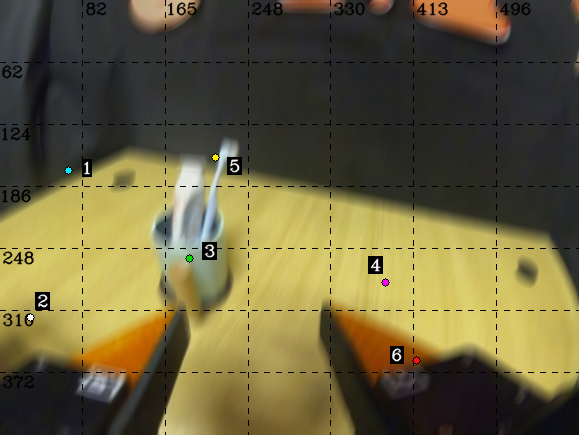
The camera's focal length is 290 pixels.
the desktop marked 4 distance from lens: 340 mm.
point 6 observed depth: 89 mm.
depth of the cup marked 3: 244 mm.
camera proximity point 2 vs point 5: Point 2.
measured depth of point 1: 606 mm.
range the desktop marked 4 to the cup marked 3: 245 mm.
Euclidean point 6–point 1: 887 mm.
